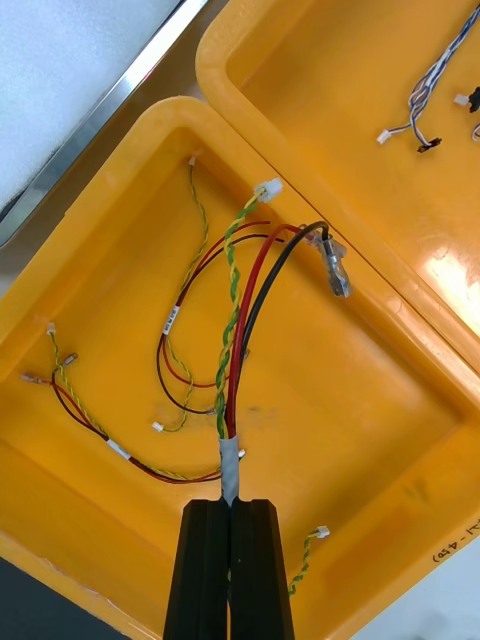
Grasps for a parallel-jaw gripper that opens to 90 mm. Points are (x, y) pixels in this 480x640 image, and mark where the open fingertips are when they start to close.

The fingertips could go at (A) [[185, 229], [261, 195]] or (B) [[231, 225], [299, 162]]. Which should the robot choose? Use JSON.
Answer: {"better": "B", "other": "finger_hits_object"}

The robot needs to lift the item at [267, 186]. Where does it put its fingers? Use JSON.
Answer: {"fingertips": [[250, 166], [275, 219]]}

